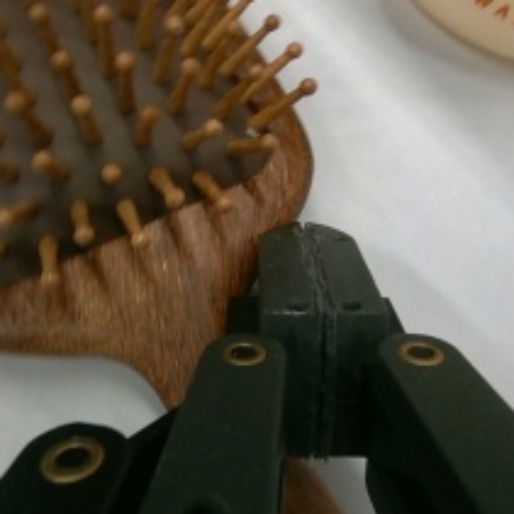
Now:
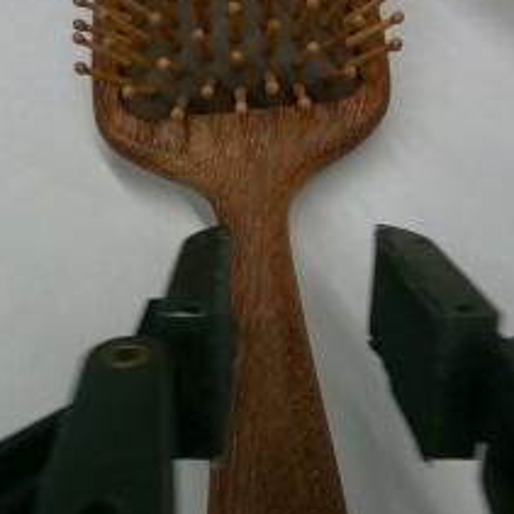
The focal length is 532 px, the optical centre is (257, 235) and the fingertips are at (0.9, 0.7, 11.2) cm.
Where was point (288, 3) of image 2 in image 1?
[149, 71]
